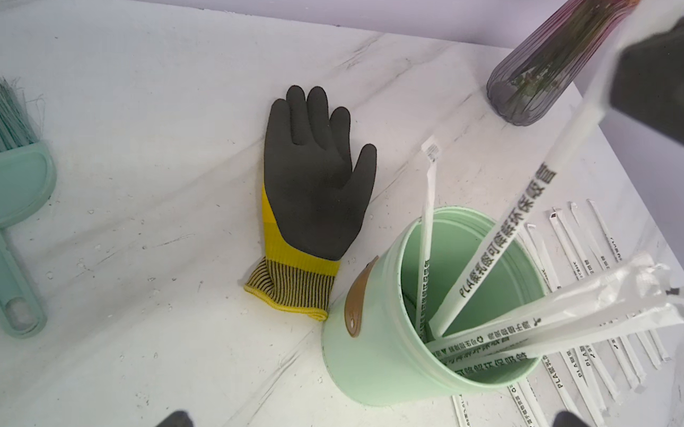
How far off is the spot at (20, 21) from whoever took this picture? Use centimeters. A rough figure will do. 36 cm
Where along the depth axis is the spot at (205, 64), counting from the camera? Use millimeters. 409 mm
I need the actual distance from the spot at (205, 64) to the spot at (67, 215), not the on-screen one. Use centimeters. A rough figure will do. 20 cm
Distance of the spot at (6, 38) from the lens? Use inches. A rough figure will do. 14 in
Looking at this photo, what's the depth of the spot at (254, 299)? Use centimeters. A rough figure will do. 32 cm
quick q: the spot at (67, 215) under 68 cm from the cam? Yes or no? Yes
